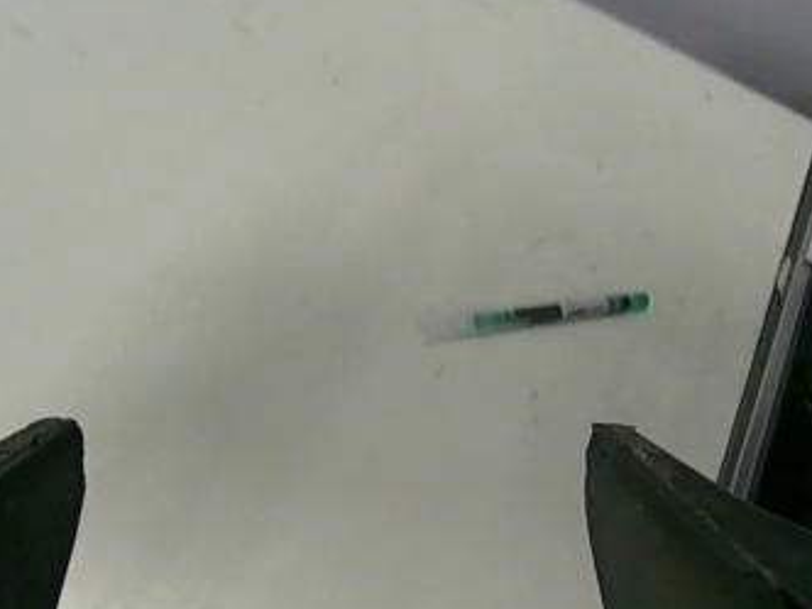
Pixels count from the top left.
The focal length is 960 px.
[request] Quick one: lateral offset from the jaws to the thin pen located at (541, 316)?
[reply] 10.2 cm right
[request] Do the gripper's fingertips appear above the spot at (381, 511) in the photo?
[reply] yes
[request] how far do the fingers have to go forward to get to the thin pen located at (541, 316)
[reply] 26.5 cm
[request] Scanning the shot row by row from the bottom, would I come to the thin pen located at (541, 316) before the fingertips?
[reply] no
